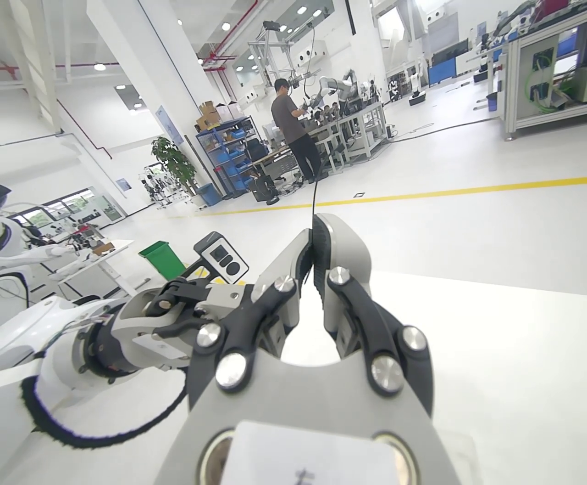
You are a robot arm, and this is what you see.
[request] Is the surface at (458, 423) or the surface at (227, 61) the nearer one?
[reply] the surface at (458, 423)
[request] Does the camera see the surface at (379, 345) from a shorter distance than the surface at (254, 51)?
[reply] yes
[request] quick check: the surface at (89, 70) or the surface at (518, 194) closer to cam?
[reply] the surface at (518, 194)
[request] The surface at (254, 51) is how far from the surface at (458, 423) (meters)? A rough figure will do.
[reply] 4.7 m
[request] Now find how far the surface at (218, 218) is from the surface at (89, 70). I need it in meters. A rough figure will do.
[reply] 5.1 m
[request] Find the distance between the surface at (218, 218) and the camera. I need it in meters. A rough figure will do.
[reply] 4.0 m
